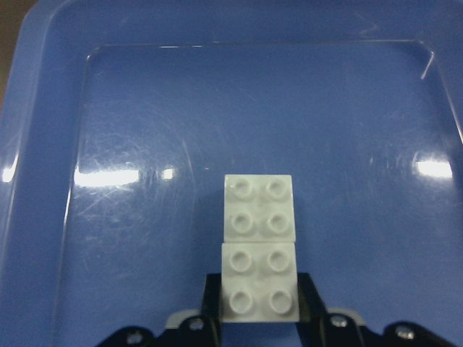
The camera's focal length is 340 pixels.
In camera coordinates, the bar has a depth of 5.8in.
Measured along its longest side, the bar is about 2.5in.
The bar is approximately 1.2in in width.
